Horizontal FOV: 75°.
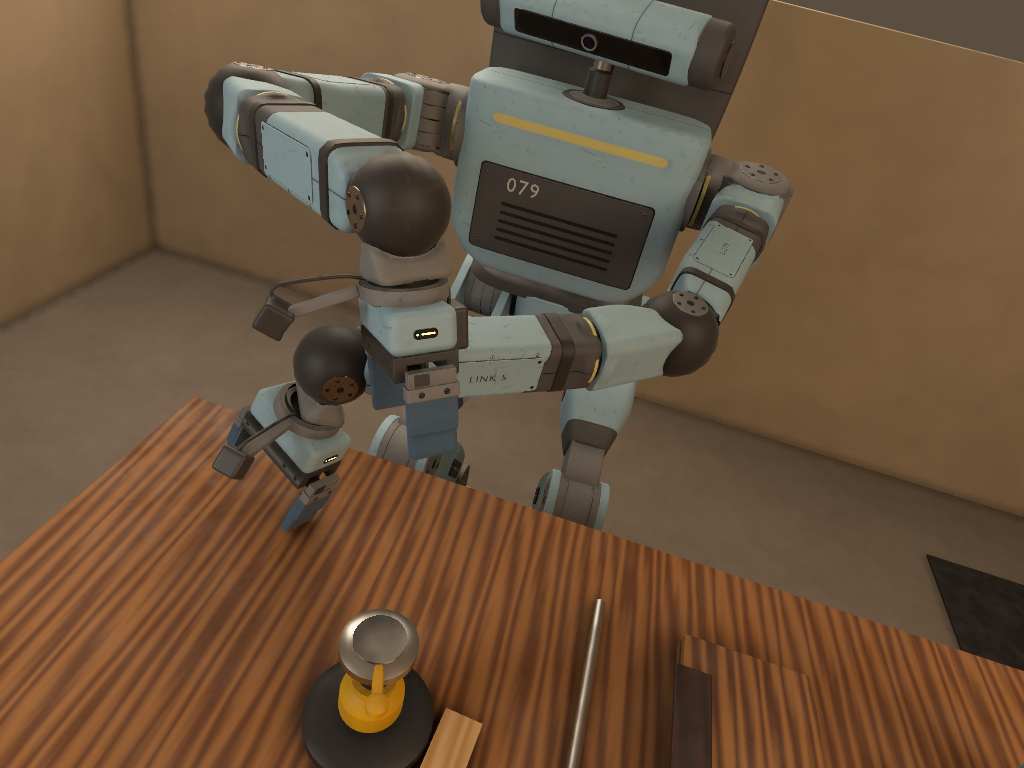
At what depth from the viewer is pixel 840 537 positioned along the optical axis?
2082mm

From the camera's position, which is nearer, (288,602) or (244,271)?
(288,602)

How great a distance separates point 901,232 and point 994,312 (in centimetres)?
39.1

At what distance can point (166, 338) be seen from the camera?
2.21m

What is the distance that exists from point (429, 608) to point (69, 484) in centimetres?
141.5

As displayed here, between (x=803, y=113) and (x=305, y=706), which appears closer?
(x=305, y=706)

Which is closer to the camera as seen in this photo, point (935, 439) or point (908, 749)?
point (908, 749)

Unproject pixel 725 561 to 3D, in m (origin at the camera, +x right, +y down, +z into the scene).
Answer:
(0.603, 0.501, 1.899)

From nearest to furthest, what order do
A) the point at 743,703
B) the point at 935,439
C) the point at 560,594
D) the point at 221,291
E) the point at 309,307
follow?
1. the point at 309,307
2. the point at 743,703
3. the point at 560,594
4. the point at 935,439
5. the point at 221,291

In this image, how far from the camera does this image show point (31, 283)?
7.048 ft

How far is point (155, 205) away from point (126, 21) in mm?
630

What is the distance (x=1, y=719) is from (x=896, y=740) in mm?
786

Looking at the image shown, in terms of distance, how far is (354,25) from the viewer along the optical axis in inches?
80.44

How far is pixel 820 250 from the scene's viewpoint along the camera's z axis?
205.8 cm

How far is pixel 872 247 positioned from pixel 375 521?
6.089 feet

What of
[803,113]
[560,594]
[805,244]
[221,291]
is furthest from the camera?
[221,291]

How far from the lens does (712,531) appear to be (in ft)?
6.52

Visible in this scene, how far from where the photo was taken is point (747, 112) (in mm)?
1909

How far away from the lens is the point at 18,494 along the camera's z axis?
1.61m

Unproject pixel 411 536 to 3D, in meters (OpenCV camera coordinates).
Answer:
(-0.111, 0.168, 0.742)

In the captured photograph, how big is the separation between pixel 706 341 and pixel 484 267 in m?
0.74

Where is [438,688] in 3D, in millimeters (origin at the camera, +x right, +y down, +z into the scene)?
(-66, 275, 607)

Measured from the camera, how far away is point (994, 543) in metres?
2.21
